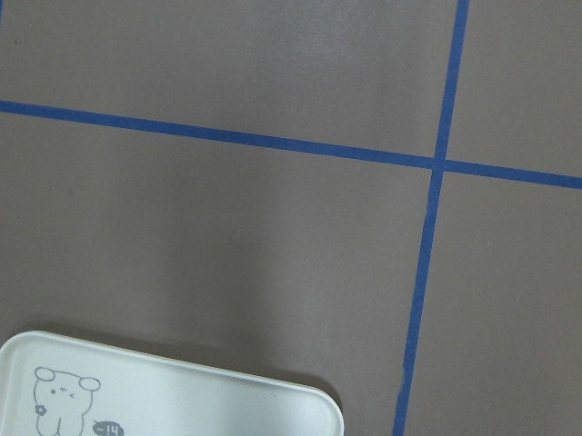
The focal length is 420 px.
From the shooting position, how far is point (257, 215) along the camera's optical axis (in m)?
0.37

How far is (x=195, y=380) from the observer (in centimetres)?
37.0

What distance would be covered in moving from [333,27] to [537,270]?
275mm

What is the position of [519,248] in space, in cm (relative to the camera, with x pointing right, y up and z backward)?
(19.8, -2.8, -36.3)

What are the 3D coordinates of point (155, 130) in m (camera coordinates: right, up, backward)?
(-0.119, 0.075, -0.366)

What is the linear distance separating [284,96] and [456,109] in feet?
0.49

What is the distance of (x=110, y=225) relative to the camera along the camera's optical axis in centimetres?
37.0

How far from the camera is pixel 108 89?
1.200 ft

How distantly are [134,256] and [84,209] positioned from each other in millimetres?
61

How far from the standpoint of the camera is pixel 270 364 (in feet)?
1.22

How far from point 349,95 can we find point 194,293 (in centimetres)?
22.0

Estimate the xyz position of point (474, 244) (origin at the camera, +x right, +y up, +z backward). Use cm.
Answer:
(15.9, -2.5, -36.4)

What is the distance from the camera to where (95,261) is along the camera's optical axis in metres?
0.37

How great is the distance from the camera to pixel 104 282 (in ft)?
1.22

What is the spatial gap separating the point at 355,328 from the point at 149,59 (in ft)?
0.97

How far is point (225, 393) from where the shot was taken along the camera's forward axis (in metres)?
0.37

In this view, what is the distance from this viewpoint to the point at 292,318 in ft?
1.21

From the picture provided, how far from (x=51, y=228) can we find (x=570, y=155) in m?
0.46
